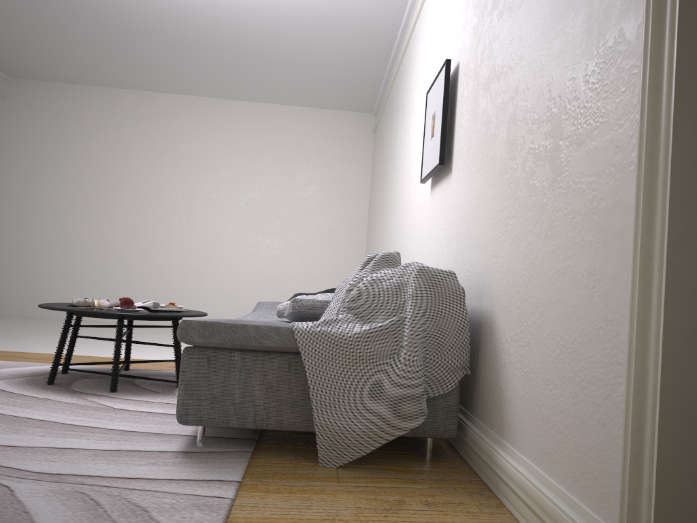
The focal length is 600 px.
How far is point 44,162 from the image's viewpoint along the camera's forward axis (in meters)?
8.22

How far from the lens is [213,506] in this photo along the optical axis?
1.70m

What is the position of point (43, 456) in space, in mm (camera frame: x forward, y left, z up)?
(2041, 1112, -658)

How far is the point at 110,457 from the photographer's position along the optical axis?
6.85 ft

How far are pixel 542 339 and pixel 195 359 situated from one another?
1.26 meters

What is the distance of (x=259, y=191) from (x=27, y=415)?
612 centimetres

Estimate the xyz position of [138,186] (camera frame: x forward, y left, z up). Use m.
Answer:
(8.33, 3.23, 1.05)

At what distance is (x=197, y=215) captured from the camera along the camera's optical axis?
8378 mm

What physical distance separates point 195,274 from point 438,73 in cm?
581

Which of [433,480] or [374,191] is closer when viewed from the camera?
[433,480]

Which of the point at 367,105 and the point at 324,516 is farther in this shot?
the point at 367,105

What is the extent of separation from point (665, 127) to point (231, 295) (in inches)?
301

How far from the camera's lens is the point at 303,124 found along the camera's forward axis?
858 cm

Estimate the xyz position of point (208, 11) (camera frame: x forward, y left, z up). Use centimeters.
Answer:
(577, 157, 239)

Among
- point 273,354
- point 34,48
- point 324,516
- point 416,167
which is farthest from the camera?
point 34,48

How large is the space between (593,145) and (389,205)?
4.49 metres

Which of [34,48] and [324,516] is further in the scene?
[34,48]

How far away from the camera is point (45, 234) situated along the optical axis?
8177 millimetres

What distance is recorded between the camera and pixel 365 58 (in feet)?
21.8

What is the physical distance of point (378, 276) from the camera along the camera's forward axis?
244 cm

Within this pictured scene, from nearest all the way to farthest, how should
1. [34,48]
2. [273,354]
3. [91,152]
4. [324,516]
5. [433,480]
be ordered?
[324,516], [433,480], [273,354], [34,48], [91,152]

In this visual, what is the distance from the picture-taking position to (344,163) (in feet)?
28.2

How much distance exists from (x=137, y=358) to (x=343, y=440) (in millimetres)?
3139
